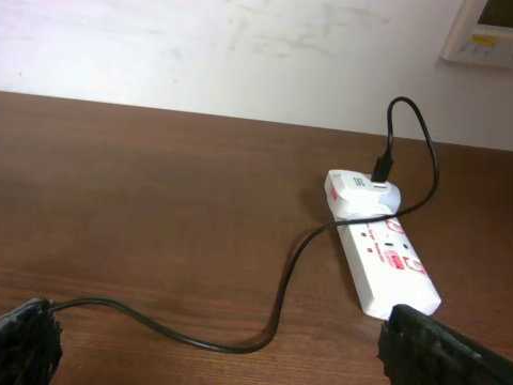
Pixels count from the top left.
If we only count the gripper's forward direction, how far is the socket near 387,262 from the fingertips? Tell me briefly.

0.190 meters or so.

How far do I need to slide sideways to line up with the socket near 387,262? Tell me briefly.

About 0.149 meters right, I think.

